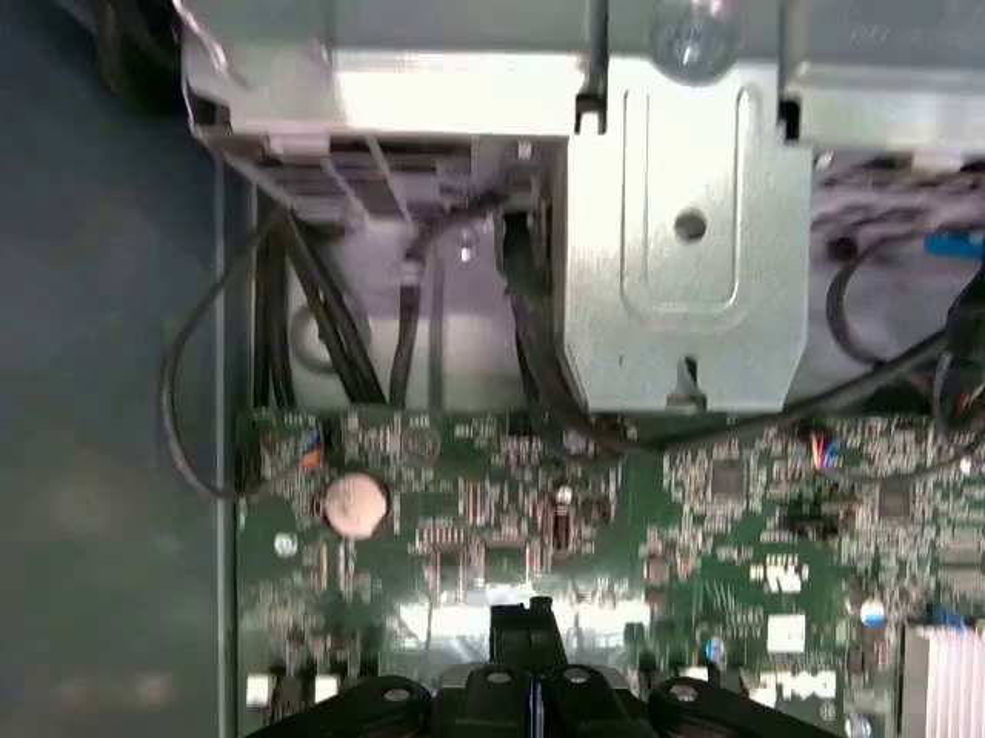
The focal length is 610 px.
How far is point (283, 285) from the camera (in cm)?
21.2
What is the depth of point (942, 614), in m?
0.20
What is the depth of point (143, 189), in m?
0.15
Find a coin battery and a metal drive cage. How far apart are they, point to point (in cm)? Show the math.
Coin battery: pixel (357, 505), depth ≈ 19.4 cm
Metal drive cage: pixel (685, 245), depth ≈ 11.8 cm
Gap across the image ≈ 10.4 cm
Depth gap = 19.4 - 11.8 = 7.6 cm
Total distance = √(gap across the image² + depth gap²) = √(10.4² + 7.6²) = 12.9 cm
